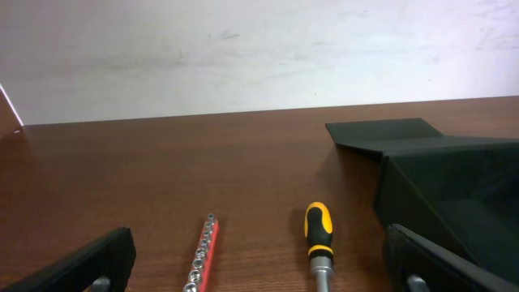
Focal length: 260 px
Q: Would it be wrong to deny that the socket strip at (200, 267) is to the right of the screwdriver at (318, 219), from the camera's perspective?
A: no
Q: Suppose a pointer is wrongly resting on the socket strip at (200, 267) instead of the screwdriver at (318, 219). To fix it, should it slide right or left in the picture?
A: right
